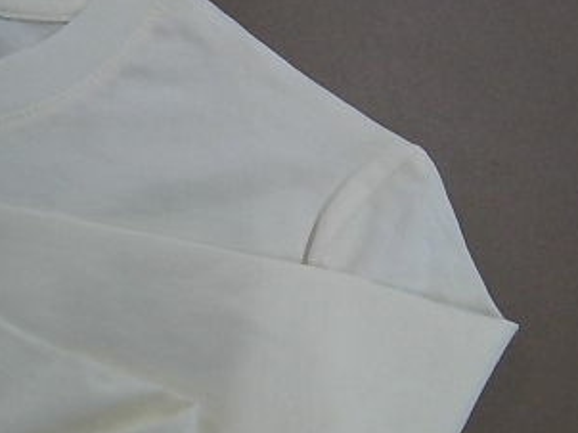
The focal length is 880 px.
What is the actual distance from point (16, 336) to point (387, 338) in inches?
5.06

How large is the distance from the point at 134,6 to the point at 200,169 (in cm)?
6.7

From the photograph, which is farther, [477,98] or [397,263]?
[477,98]

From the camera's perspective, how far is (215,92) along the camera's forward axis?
33.3 cm

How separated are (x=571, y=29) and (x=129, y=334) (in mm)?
235

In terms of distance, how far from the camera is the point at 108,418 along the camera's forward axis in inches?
10.77

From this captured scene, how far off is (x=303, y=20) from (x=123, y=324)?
5.72 inches

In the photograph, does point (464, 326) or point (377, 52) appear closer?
point (464, 326)

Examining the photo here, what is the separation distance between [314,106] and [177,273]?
0.288ft

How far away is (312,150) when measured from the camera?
33.6 centimetres

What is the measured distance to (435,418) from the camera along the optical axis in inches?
12.07

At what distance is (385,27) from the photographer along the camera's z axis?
14.53 inches

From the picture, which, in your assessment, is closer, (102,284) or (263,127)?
(102,284)

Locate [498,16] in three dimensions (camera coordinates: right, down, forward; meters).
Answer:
(0.087, -0.083, 0.388)

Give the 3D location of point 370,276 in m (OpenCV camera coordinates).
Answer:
(0.029, 0.022, 0.323)

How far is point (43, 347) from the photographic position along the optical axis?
0.276 metres

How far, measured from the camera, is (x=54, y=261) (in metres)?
0.290

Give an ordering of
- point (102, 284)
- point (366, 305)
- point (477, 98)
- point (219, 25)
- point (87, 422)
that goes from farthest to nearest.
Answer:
1. point (477, 98)
2. point (219, 25)
3. point (366, 305)
4. point (102, 284)
5. point (87, 422)

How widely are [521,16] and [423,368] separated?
166 mm

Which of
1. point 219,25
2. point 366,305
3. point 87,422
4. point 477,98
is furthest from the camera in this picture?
point 477,98

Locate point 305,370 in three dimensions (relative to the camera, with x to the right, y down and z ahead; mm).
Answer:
(6, 53, 302)

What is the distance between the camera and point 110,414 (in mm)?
274

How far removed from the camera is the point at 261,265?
0.312 m
